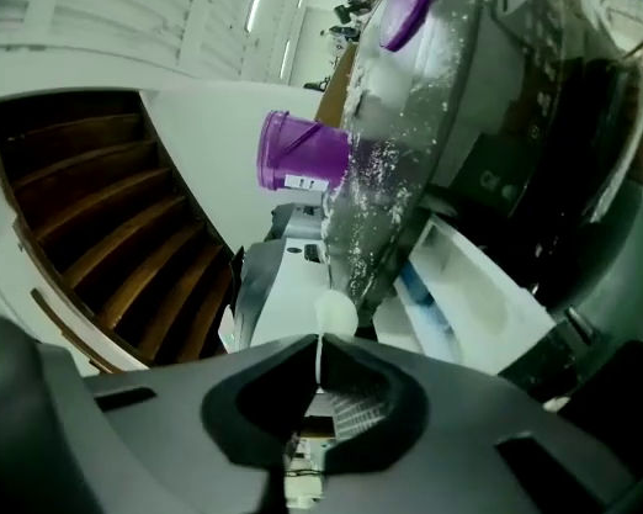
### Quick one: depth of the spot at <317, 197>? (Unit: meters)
1.488 meters from the camera.

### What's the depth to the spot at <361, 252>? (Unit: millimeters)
Looks like 200 millimeters.

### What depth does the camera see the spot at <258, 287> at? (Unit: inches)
Estimated at 19.1 inches.

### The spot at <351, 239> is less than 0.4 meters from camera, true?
yes

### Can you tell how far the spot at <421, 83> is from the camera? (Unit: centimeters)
Close to 9.9 centimeters.

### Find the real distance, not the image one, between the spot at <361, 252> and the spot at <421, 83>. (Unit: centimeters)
About 16.7 centimeters.

